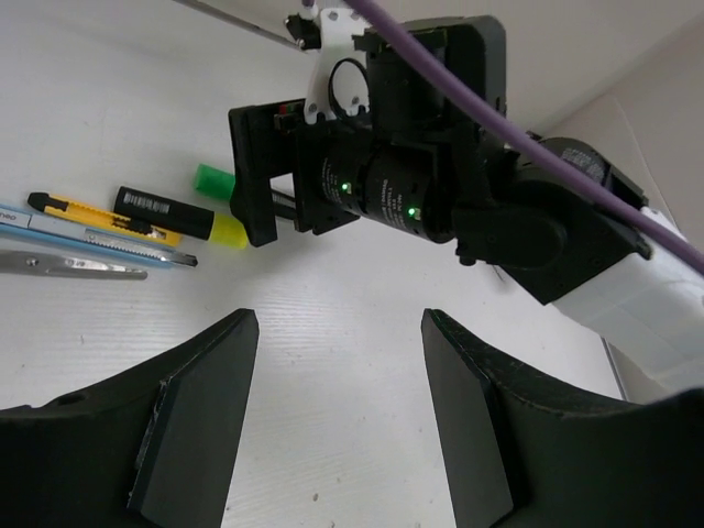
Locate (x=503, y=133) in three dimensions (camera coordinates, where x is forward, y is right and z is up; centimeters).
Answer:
(18.3, 6.3, 5.8)

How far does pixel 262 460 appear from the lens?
1.067 ft

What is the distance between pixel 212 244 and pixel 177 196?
0.051 metres

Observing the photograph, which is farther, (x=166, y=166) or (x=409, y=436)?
(x=409, y=436)

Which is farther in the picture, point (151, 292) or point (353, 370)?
point (353, 370)

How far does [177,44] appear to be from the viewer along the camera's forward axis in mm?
426

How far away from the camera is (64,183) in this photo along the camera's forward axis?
12.45 inches

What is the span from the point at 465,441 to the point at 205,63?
1.510 ft

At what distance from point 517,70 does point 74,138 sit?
0.613m

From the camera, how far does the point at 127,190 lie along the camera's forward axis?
12.96 inches

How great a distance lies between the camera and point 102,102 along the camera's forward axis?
0.357 metres

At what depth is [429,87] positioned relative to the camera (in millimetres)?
216

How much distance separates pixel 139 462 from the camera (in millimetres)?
68

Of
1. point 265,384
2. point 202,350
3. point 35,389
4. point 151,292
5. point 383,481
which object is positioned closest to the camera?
point 202,350

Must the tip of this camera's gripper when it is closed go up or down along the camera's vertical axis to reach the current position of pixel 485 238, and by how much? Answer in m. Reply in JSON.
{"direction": "up", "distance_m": 0.033}

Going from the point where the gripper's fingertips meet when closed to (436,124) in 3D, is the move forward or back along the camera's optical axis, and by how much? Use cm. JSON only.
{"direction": "forward", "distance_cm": 7.7}

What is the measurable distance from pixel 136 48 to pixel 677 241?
449 millimetres

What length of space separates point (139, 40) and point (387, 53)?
12.20 inches

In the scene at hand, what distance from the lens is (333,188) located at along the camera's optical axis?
29.1 centimetres

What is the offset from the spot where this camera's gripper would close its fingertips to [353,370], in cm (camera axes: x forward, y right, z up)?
(25.4, 0.4, -7.7)

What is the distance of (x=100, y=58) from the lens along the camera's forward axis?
0.371 meters

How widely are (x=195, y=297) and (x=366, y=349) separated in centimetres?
16.9

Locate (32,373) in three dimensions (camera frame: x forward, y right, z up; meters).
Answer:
(0.265, -0.201, -0.064)

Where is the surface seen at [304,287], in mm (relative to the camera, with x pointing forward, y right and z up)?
(406, -48, -16)

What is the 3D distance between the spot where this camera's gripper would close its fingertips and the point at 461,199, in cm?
11.0

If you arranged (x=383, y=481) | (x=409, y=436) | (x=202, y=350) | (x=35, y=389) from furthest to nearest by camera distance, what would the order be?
(x=409, y=436) > (x=383, y=481) > (x=35, y=389) > (x=202, y=350)

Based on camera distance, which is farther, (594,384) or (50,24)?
(594,384)
